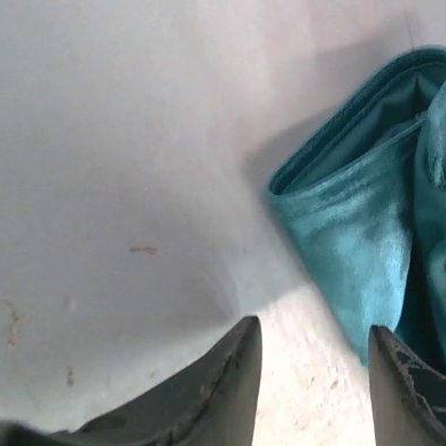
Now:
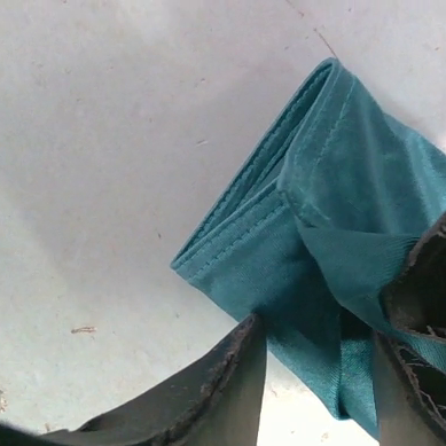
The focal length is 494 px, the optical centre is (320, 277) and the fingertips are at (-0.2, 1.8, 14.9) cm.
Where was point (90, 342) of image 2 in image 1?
[149, 266]
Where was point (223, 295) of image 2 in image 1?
[307, 232]
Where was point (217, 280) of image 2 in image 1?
[307, 218]
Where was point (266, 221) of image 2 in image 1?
[383, 170]
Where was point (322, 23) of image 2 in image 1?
[411, 11]
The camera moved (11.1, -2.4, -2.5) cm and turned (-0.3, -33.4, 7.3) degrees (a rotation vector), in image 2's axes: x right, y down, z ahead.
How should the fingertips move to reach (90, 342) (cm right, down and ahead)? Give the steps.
Same point in image 1: (149, 266)
Lens distortion: small
Without the rotation = (149, 266) rotated by (0.3, 33.4, -7.3) degrees = (445, 266)
Shift in x = 445 - 90 = 355 px
Pixels from centre = 445 - 320 = 125 px
Depth = (focal length · move right - pixels from centre · move ahead) / shift = (494 · 11.1 - 125 · (-2.5)) / 355 = (5483.4 - (-312.5)) / 355 = 5795.9 / 355 = 16.3 cm
Right of the camera = (x - centre x) · depth / focal length = (90 - 320) · 16.3 / 494 = -7.6 cm
Down from the camera = (y - centre y) · depth / focal length = (342 - 277) · 16.3 / 494 = 2.1 cm
Offset = (right, down, depth) - fingertips = (-7.6, 2.1, 16.3) - (-0.2, 1.8, 14.9) = (-7.4, 0.3, 1.4) cm
Would closing now pinch that exact spot? no
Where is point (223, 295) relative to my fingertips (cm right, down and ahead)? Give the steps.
Same point in image 1: (307, 232)
Lens distortion: small
Without the rotation = (307, 232) rotated by (0.3, 33.4, -7.3) degrees = (619, 203)
Shift in x = 619 - 223 = 396 px
Pixels from centre = 619 - 320 = 299 px
Depth = (focal length · move right - pixels from centre · move ahead) / shift = (494 · 11.1 - 299 · (-2.5)) / 396 = (5483.4 - (-747.5)) / 396 = 6230.9 / 396 = 15.7 cm
Right of the camera = (x - centre x) · depth / focal length = (223 - 320) · 15.7 / 494 = -3.1 cm
Down from the camera = (y - centre y) · depth / focal length = (295 - 277) · 15.7 / 494 = 0.6 cm
Offset = (right, down, depth) - fingertips = (-3.1, 0.6, 15.7) - (-0.2, 1.8, 14.9) = (-2.9, -1.2, 0.8) cm
Would closing now pinch that exact spot? maybe
